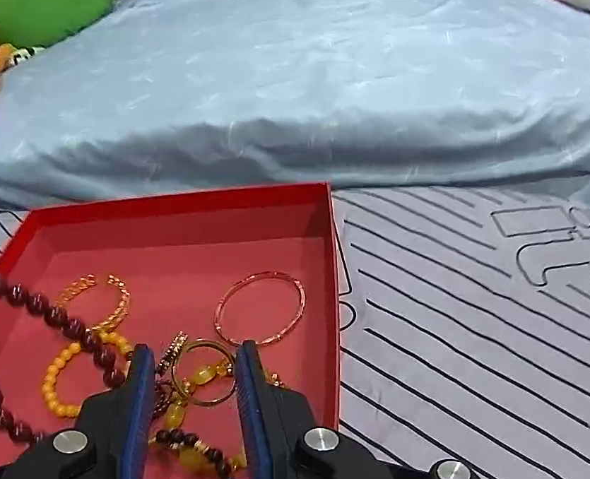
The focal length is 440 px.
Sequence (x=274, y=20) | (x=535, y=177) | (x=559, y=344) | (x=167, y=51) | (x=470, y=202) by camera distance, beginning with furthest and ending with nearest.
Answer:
(x=274, y=20)
(x=167, y=51)
(x=535, y=177)
(x=470, y=202)
(x=559, y=344)

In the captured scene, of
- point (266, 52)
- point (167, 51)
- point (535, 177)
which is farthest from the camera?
point (167, 51)

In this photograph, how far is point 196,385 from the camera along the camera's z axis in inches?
9.25

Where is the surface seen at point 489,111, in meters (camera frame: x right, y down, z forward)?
(0.198, -0.124, 0.393)

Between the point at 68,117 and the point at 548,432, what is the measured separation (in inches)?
22.01

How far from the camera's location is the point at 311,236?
31.8 cm

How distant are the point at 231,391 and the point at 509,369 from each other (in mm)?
162

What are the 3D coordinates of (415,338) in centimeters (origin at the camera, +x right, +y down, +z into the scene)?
(7.3, 5.7, 25.0)

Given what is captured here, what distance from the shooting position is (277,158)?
1.367 feet

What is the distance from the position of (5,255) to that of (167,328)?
0.456 feet

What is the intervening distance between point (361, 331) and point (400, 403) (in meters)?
0.05

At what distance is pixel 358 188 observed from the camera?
425mm

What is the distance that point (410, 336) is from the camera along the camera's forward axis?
0.824ft

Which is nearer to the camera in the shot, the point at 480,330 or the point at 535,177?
the point at 480,330

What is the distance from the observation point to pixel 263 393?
96mm

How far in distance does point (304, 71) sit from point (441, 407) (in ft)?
1.28

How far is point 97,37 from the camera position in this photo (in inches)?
30.22

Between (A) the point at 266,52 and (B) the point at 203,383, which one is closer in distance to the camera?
(B) the point at 203,383

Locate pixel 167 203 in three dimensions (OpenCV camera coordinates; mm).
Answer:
(-91, -26, 303)

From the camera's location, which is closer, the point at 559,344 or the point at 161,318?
the point at 559,344

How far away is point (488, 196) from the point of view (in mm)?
340

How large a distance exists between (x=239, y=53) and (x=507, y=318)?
466mm

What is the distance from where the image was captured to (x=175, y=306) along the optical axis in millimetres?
284
